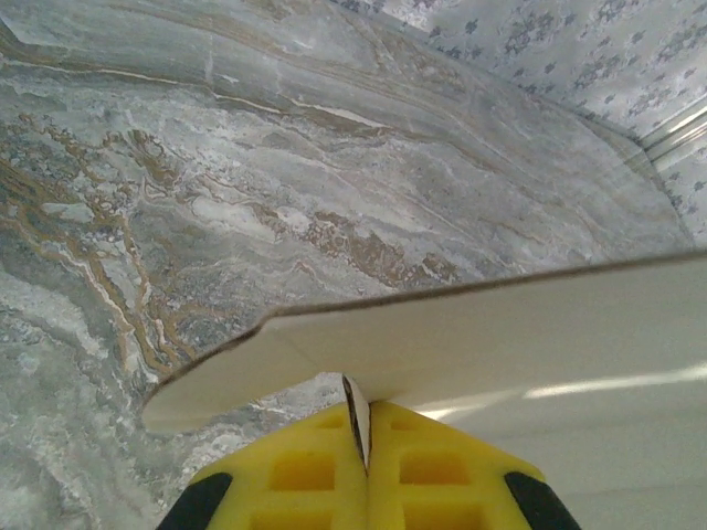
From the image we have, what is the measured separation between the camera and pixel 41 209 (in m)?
0.158

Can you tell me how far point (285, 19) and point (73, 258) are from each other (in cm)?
21.0

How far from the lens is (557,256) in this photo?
32.7 cm

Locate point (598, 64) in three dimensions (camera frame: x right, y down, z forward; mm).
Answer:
(258, -217, 463)

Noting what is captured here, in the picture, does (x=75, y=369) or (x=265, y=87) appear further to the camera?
(x=265, y=87)

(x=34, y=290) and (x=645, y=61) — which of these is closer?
(x=34, y=290)

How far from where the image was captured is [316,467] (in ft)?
0.230

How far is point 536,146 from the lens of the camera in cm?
38.9

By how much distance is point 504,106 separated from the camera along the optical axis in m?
0.390

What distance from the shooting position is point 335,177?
0.243 meters

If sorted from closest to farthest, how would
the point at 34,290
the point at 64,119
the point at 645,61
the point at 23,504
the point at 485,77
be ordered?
1. the point at 23,504
2. the point at 34,290
3. the point at 64,119
4. the point at 485,77
5. the point at 645,61

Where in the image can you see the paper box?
(496,330)

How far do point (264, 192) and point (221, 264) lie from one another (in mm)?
47

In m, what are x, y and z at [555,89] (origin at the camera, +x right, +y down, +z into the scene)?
(0.222, -0.199, 0.487)

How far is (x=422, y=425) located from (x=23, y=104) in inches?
7.72

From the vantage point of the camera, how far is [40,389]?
13.6 cm

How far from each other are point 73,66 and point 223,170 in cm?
7.7

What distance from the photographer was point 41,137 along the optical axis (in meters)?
0.169
